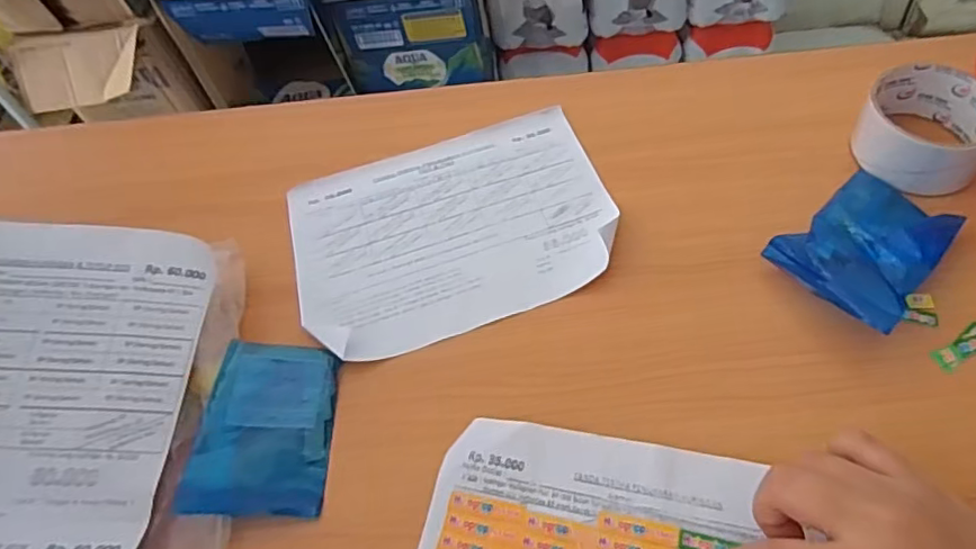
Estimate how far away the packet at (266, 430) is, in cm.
34.9
